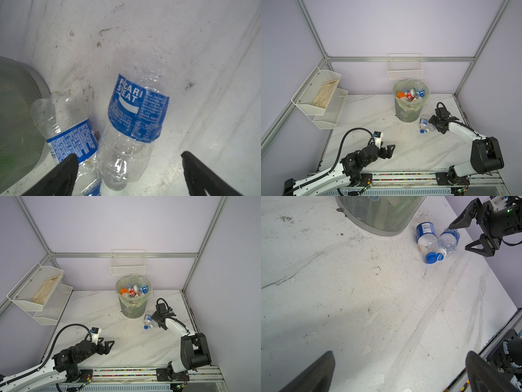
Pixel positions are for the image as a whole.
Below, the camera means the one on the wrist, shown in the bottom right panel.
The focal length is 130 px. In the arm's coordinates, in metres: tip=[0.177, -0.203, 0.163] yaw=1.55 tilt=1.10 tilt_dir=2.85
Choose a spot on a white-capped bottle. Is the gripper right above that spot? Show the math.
White-capped bottle: pixel (449, 239)
Going straight down, the gripper lands at: (357, 368)
Offset right in the image ≈ 0.214 m
Offset up in the image ≈ 0.325 m
Image right, in the arm's axes = (cos(yaw), sin(yaw)) = (cos(1.55), sin(1.55)) = (0.021, 1.000)
Image up, in the arm's axes = (-sin(yaw), cos(yaw)) = (-1.000, 0.021)
Move = offset right × image right + offset up × image up = 0.214 × (0.021, 1.000) + 0.325 × (-1.000, 0.021) = (-0.321, 0.221) m
Goal = tip + move = (0.177, -0.203) + (-0.321, 0.221) = (-0.144, 0.018) m
Distance to move = √((-0.321)² + 0.221²) = 0.390 m
Lined up (within 0.02 m)? 0.390 ≥ 0.02, so no
